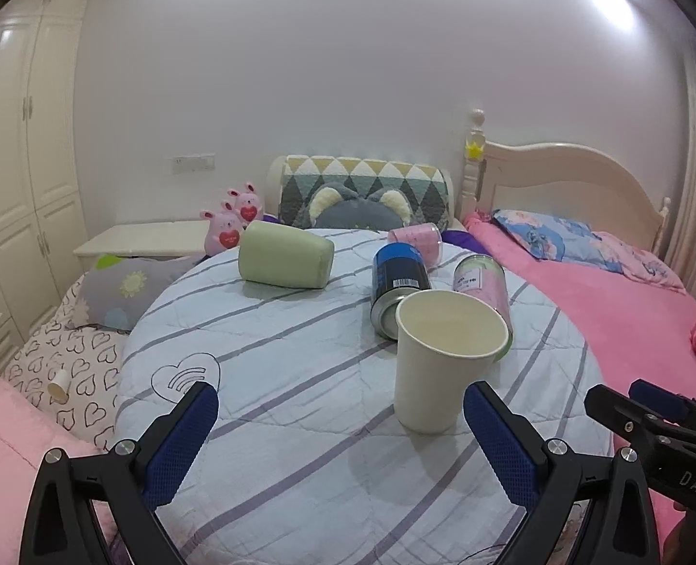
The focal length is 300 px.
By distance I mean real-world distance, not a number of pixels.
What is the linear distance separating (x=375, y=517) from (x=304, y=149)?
1307mm

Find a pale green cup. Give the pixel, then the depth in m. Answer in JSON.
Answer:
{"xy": [284, 260], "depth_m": 0.336}

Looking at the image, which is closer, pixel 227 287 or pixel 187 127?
pixel 227 287

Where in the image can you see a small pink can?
(418,241)

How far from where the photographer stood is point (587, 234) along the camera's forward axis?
43.97 inches

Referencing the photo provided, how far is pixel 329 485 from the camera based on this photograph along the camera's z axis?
5.93 inches

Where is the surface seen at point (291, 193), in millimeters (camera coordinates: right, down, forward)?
(-218, -345, 1104)

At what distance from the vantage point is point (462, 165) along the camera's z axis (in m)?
1.204

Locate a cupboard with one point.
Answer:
(11, 173)

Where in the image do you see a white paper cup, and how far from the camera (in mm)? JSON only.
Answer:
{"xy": [442, 357], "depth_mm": 148}

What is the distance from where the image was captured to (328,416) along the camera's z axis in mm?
201

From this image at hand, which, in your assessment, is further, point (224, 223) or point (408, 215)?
point (408, 215)

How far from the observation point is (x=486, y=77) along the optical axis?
3.261 ft

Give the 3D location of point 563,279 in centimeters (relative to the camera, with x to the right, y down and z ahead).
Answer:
(71.9, -2.1, 80.3)

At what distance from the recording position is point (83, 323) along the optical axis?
82.2 cm

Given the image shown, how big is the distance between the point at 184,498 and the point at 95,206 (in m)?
1.944

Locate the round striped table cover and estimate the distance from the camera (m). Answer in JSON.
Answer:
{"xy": [274, 366], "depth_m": 0.240}

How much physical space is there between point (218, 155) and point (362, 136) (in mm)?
668

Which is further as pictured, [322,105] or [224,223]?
[322,105]

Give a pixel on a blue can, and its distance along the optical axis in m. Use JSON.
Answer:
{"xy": [396, 285], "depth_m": 0.271}

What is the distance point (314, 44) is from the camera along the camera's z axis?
0.960 m

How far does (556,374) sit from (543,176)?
1.360 meters

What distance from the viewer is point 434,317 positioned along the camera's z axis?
20.4cm
